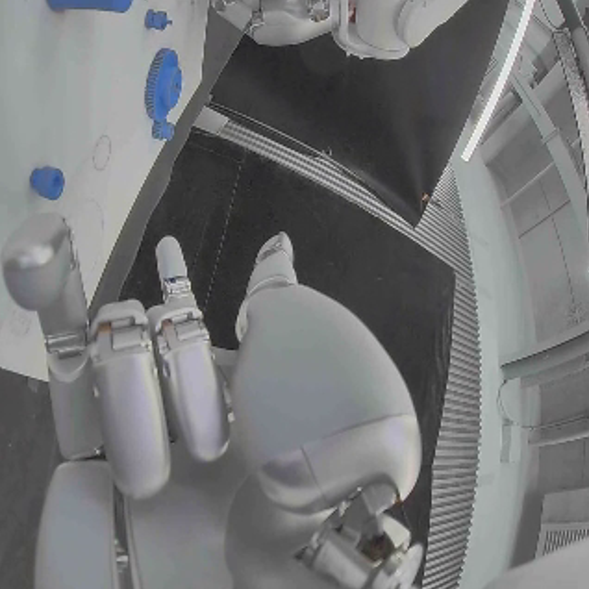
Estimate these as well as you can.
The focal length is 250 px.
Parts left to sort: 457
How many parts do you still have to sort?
There are 457 parts left to sort.

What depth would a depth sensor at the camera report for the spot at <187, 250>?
Depth: 727 millimetres.

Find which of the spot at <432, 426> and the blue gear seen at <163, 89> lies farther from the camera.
The spot at <432, 426> is deeper.

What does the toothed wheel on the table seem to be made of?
It seems to be made of plastic.

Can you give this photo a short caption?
Robot hand beside a work table

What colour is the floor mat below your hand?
Black

